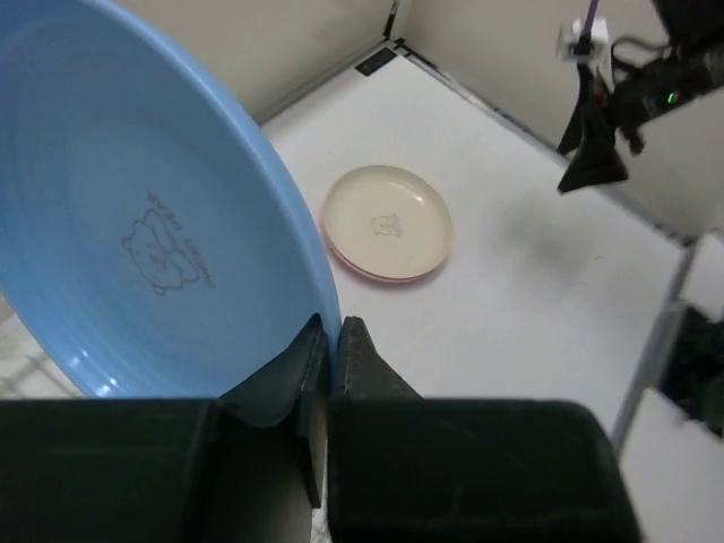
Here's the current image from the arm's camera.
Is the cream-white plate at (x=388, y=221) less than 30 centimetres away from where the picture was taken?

no

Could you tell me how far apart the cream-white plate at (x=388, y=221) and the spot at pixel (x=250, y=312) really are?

Just about 535 millimetres.

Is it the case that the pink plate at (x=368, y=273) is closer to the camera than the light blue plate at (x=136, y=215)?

no

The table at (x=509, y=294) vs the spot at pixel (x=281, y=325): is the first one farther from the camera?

yes

